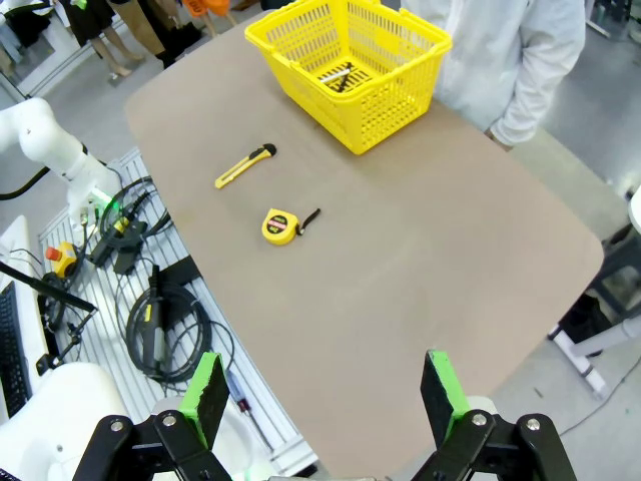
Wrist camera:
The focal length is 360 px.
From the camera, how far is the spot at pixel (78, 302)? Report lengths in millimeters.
about 675 mm
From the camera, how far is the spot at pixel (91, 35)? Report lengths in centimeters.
about 223.9 cm
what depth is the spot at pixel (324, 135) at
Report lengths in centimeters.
about 72.0 cm
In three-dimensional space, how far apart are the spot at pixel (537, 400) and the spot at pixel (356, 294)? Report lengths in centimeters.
about 113.9 cm
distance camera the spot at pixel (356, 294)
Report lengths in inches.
about 22.4 in
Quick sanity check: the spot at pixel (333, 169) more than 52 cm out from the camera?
yes
